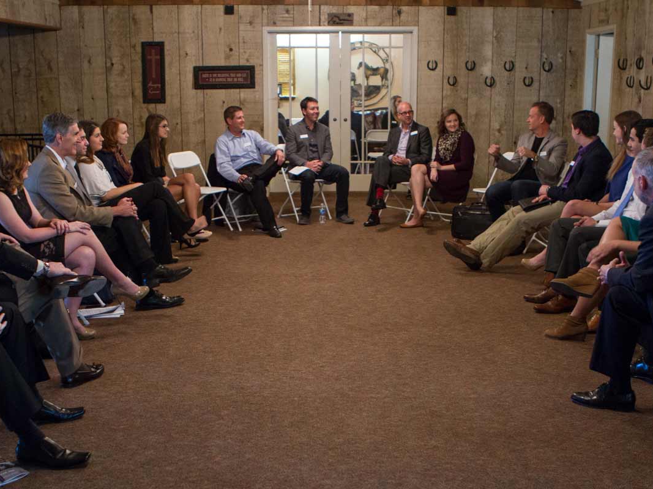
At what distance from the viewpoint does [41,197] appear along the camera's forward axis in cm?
476

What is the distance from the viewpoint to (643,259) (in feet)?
10.6

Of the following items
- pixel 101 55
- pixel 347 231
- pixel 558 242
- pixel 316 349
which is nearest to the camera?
pixel 316 349

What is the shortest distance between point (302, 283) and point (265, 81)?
16.0ft

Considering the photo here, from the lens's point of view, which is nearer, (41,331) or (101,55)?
(41,331)

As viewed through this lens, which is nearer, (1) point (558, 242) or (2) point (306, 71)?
(1) point (558, 242)

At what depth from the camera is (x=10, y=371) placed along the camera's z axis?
2932 mm

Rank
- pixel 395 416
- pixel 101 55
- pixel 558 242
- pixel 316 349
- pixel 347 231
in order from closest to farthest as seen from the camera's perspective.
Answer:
pixel 395 416 < pixel 316 349 < pixel 558 242 < pixel 347 231 < pixel 101 55

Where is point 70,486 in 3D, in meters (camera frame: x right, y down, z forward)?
(-0.92, 0.88, 2.88)

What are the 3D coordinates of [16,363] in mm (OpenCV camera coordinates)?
(-1250, 483, 3230)

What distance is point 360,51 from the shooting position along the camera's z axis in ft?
33.9

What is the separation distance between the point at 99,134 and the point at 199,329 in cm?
197

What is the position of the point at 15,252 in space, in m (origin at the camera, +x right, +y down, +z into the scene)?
(-1.45, 0.04, 3.72)

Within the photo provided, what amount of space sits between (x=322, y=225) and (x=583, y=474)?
18.6 ft

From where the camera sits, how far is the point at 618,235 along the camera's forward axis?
4466mm

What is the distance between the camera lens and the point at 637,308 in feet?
10.9

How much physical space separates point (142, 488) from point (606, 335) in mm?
2022

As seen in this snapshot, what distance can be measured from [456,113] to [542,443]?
5.48 meters

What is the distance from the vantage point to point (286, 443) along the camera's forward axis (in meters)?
3.24

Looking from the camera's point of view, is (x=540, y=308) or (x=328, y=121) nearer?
(x=540, y=308)

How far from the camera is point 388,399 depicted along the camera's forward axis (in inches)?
146

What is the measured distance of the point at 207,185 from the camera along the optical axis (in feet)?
31.1

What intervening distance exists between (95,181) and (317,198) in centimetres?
448
